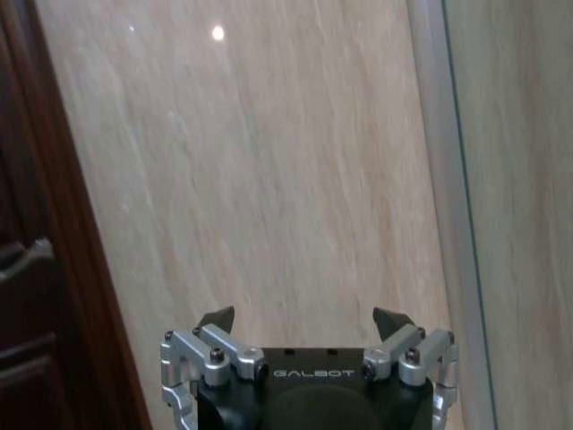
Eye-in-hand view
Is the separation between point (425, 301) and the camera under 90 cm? yes
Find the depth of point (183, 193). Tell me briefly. About 36.5 cm from the camera.
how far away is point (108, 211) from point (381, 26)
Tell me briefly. About 37.8 cm, straight-line.
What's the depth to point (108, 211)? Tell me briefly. Depth: 36.1 cm.
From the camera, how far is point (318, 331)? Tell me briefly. 39.2 cm from the camera.
